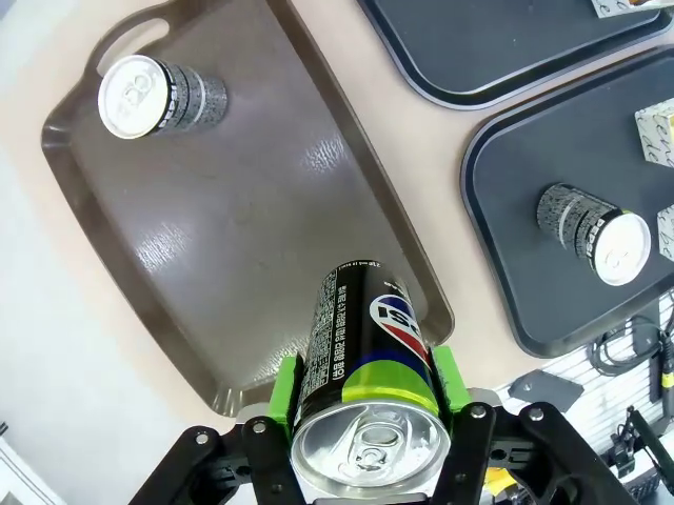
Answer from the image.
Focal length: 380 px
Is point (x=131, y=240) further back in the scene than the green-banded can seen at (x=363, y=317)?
Yes.
